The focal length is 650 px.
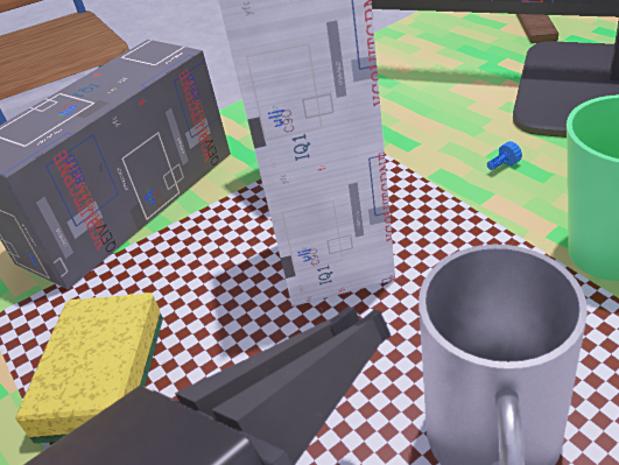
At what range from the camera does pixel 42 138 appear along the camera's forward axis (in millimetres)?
452

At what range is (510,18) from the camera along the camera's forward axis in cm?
73.2

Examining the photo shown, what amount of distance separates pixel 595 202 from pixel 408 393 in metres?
0.160

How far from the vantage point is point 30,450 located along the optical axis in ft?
1.282

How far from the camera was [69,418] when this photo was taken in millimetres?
375

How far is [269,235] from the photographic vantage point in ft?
1.643

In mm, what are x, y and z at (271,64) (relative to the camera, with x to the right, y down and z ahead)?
(-19, -85, 328)

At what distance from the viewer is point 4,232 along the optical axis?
487 millimetres

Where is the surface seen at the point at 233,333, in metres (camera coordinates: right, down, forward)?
(-0.049, 0.066, 0.432)

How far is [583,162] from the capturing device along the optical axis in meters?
0.365

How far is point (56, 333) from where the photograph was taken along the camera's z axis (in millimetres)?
420

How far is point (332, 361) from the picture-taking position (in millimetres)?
263

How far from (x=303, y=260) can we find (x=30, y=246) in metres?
0.200

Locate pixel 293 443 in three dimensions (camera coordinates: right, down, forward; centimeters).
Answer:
(-0.6, 7.8, 24.4)
